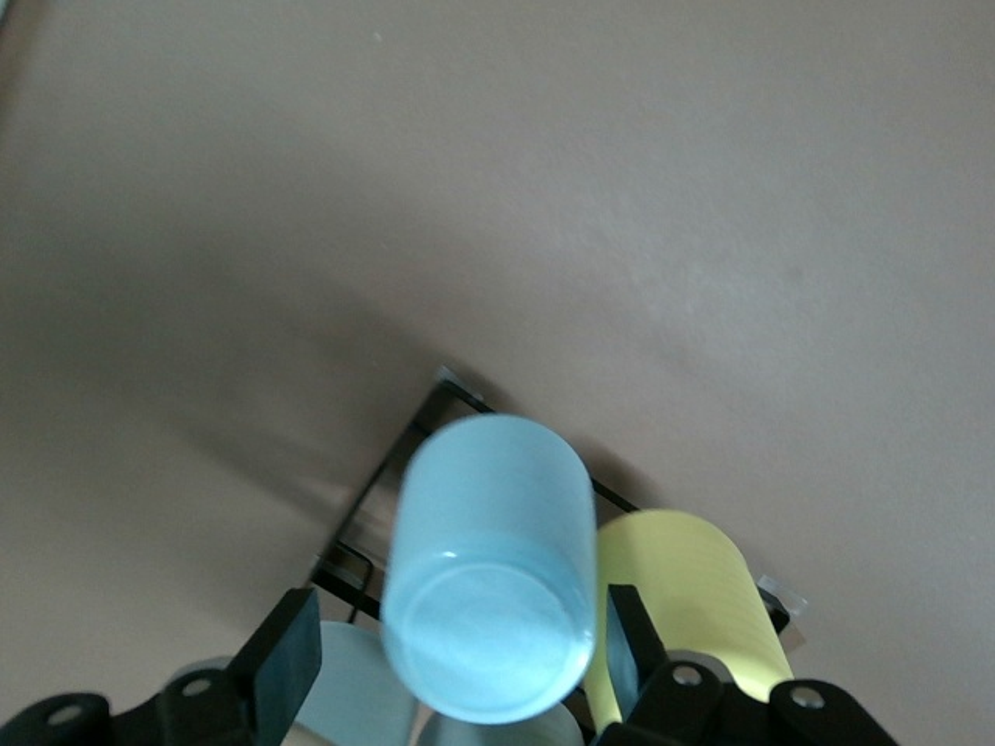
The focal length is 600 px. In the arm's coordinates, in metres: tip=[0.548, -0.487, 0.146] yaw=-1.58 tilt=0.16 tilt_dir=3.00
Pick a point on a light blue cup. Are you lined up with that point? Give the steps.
Light blue cup: at (490, 577)
Going straight down, the gripper lands at: (465, 603)
Gap right in the picture ≈ 0.007 m
Gap up in the picture ≈ 0.008 m
Picture right, in the arm's axes = (cos(yaw), sin(yaw)) = (cos(-1.58), sin(-1.58)) = (-0.009, -1.000)
Picture up, in the arm's axes = (-sin(yaw), cos(yaw)) = (1.000, -0.009)
Move = gap right × picture right + gap up × picture up = 0.007 × (-0.009, -1.000) + 0.008 × (1.000, -0.009) = (0.008, -0.007) m
Goal = tip + move = (0.548, -0.487) + (0.008, -0.007) = (0.556, -0.494) m
Length of the move = √(0.008² + (-0.007)²) = 0.011 m
Lined up (within 0.02 m)? 0.011 < 0.02, so yes
